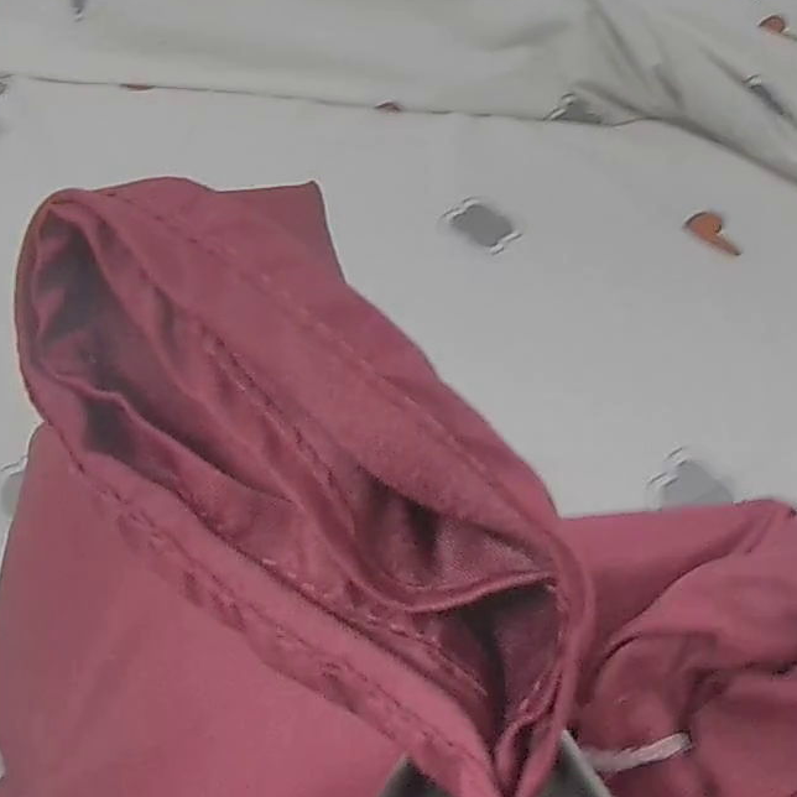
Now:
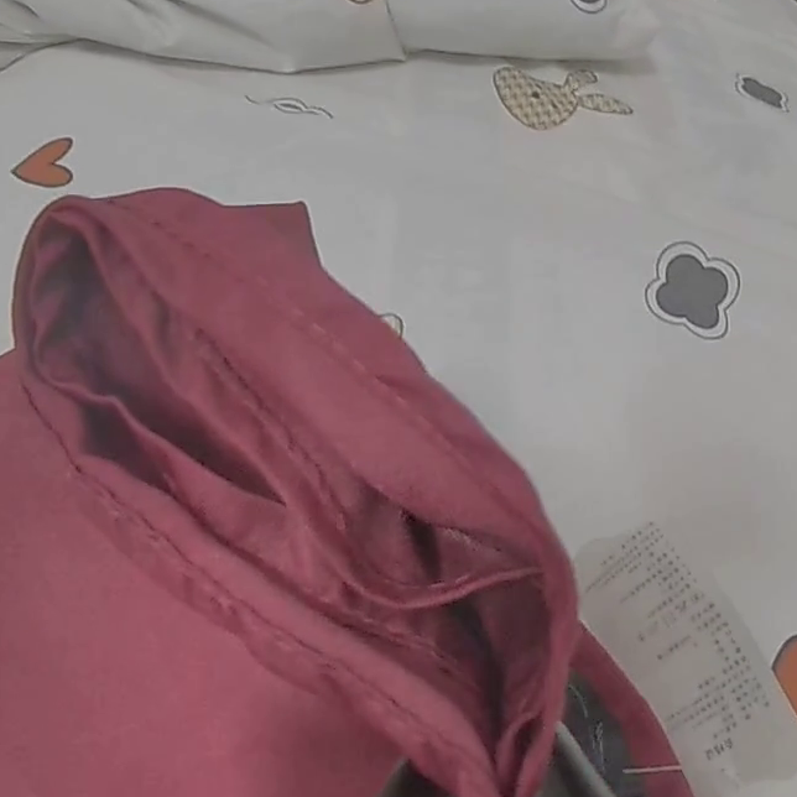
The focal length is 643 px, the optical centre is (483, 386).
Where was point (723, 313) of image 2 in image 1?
out of view
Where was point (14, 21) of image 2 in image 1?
[647, 91]
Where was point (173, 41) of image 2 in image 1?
[792, 159]
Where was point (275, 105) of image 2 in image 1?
out of view
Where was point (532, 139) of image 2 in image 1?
out of view
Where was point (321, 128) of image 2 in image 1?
out of view
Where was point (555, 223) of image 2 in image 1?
out of view
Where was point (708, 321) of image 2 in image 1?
out of view
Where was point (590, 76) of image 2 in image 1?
out of view
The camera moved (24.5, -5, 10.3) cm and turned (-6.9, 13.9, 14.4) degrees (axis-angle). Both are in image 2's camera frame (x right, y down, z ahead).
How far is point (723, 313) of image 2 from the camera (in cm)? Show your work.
In image 1: out of view, so can't triangulate
Depth ≈ 30.1 cm
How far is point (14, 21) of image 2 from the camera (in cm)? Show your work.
In image 1: (647, 91)
Lens distortion: too large to triangulate
Depth ≈ 31.0 cm
